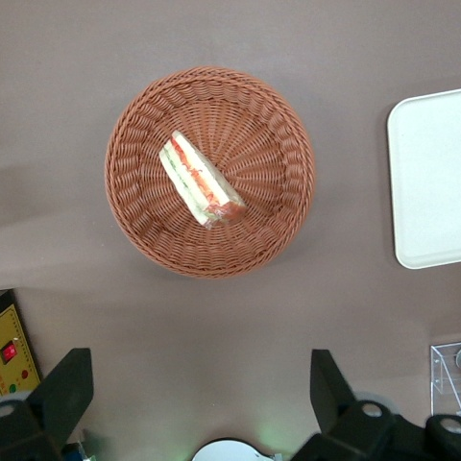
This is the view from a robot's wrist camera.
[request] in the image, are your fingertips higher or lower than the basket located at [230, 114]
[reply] The fingertips are lower in the image.
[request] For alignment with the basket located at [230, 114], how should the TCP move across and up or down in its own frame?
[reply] Move the gripper 1.3cm right and 16.1cm up.
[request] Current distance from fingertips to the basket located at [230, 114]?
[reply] About 43.4cm from the basket located at [230, 114].
